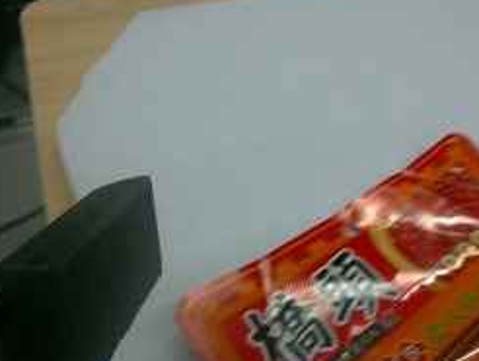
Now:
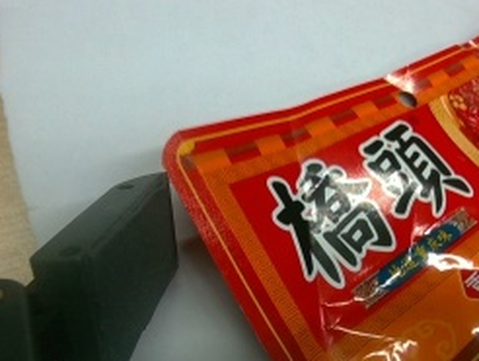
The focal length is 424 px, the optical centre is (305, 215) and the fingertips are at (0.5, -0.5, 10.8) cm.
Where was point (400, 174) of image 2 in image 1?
[341, 291]
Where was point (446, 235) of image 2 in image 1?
[375, 332]
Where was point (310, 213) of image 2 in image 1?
[275, 331]
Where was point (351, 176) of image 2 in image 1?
[304, 299]
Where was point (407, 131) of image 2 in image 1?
[349, 256]
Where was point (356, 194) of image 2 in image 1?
[308, 312]
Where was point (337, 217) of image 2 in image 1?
[294, 331]
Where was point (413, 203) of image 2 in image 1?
[351, 312]
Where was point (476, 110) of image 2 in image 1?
[407, 226]
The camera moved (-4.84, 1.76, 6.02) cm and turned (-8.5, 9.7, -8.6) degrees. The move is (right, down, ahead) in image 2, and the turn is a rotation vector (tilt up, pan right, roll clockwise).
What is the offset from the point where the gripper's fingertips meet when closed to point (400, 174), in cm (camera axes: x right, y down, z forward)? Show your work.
In image 1: (341, 291)
Lens distortion: small
With the camera's turn undone = (341, 291) rotated by (8.5, -9.7, 8.6) degrees = (262, 227)
Disparity in x = 262 - 400 = -138 px
Pixels from centre = 262 - 305 = -43 px
Depth = (focal length · move right - pixels from centre · move ahead) / disparity = (424 · (-4.84) - (-43) · 6.02) / (-138) = (-2052.16 - (-258.86)) / (-138) = -1793.3 / (-138) = 13.0 cm
Right of the camera = (x - centre x) · depth / focal length = (400 - 305) · 13.0 / 424 = 2.9 cm
Down from the camera = (y - centre y) · depth / focal length = (174 - 215) · 13.0 / 424 = -1.3 cm
Offset = (right, down, depth) - fingertips = (2.9, -1.3, 13.0) - (0.5, -0.5, 10.8) = (2.4, -0.8, 2.2) cm
Between the fingers? no
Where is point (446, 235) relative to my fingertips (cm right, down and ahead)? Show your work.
In image 1: (375, 332)
Lens distortion: small
With the camera's turn undone = (375, 332) rotated by (8.5, -9.7, 8.6) degrees = (289, 269)
Disparity in x = 289 - 446 = -157 px
Pixels from centre = 289 - 305 = -16 px
Depth = (focal length · move right - pixels from centre · move ahead) / disparity = (424 · (-4.84) - (-16) · 6.02) / (-157) = (-2052.16 - (-96.32)) / (-157) = -1955.84 / (-157) = 12.5 cm
Right of the camera = (x - centre x) · depth / focal length = (446 - 305) · 12.5 / 424 = 4.2 cm
Down from the camera = (y - centre y) · depth / focal length = (235 - 215) · 12.5 / 424 = 0.6 cm
Offset = (right, down, depth) - fingertips = (4.2, 0.6, 12.5) - (0.5, -0.5, 10.8) = (3.7, 1.1, 1.7) cm
Between the fingers? maybe
